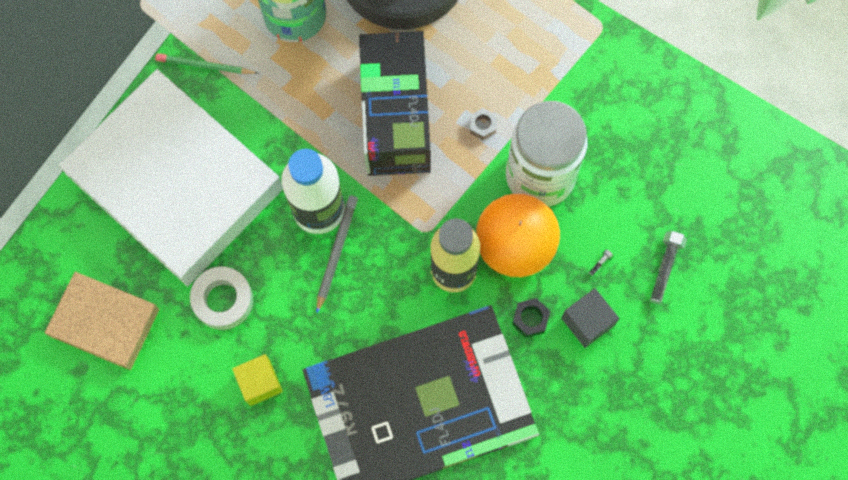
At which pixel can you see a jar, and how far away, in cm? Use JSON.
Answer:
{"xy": [546, 152], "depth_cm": 116.5}

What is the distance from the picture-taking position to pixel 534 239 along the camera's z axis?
1.200 m

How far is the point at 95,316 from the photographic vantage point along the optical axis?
123.3 centimetres

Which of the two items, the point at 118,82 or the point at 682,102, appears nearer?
the point at 682,102

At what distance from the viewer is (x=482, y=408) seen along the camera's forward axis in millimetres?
1214

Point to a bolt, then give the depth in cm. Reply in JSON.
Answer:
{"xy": [667, 264], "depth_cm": 124.9}

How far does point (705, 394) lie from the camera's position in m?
1.231

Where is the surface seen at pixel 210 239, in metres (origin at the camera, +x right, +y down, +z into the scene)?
(-0.202, 0.000, 1.235)

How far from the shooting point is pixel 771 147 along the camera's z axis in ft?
4.247

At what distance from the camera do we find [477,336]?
1232mm

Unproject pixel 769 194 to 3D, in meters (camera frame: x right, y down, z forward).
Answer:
(0.339, -0.045, 1.282)

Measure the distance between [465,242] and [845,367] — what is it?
0.394 meters

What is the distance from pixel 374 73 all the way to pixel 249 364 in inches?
11.75

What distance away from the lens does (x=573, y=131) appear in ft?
3.839

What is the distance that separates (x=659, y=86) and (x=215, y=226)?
46.3 cm

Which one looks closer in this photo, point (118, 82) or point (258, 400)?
point (258, 400)

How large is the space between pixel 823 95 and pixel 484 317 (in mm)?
1075

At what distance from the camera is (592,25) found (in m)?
1.329
